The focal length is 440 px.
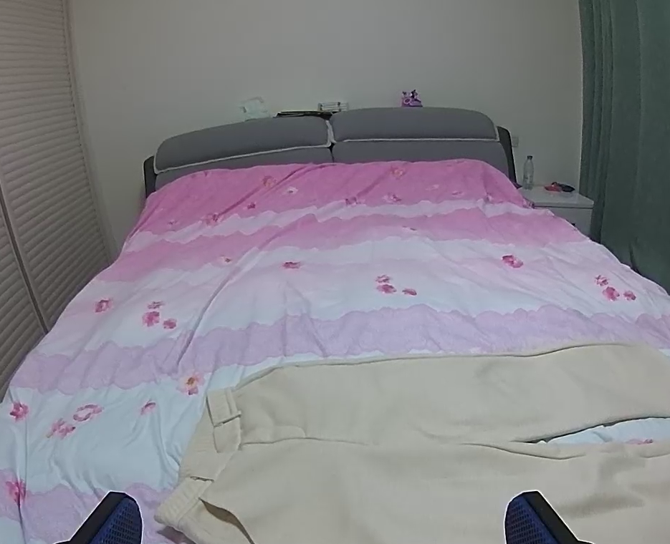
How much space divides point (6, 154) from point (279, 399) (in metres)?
1.660

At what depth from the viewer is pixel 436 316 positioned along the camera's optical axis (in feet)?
2.866

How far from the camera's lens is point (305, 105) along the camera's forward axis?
7.484 feet

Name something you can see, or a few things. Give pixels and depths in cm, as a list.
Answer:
- white nightstand [560,200]: 230.1 cm
- grey headboard [329,134]: 213.8 cm

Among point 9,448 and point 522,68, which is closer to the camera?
point 9,448

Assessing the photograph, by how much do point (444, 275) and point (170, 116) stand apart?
1.885 m

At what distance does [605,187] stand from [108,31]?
9.256ft

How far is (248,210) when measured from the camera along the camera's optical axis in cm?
159.0

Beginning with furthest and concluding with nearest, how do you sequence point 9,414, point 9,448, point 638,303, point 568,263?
1. point 568,263
2. point 638,303
3. point 9,414
4. point 9,448

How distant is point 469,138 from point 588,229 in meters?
0.885

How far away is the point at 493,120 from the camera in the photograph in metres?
2.344

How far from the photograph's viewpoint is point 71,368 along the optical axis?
81.3cm

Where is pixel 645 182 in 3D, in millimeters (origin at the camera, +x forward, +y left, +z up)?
(1724, -1478, 524)

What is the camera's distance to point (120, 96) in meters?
2.147

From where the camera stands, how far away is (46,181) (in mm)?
1767

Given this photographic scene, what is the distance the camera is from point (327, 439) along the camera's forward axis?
0.605 m

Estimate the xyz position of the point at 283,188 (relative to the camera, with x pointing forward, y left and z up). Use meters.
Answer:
(1.695, 0.196, 0.329)

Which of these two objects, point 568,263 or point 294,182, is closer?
point 568,263
